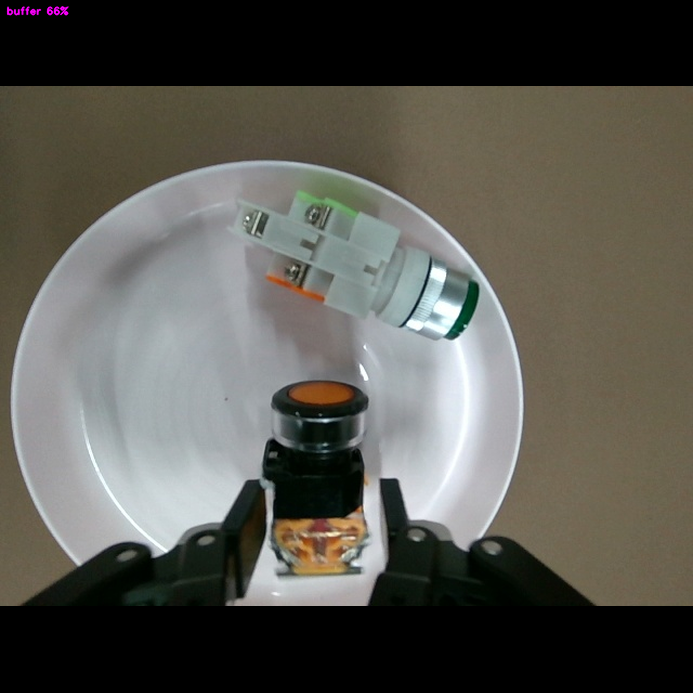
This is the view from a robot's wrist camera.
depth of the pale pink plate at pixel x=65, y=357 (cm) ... 15.3
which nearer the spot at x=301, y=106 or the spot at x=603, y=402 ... spot at x=301, y=106
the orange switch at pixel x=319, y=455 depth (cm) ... 14.1
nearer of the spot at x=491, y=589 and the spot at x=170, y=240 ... spot at x=491, y=589
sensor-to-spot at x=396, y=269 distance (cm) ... 13.4
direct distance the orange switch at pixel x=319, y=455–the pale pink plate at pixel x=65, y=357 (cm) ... 10.0
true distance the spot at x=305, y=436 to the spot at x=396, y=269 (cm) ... 6.2
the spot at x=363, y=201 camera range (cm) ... 14.0
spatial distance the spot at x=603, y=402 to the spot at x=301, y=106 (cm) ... 17.3
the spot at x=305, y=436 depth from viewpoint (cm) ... 13.9
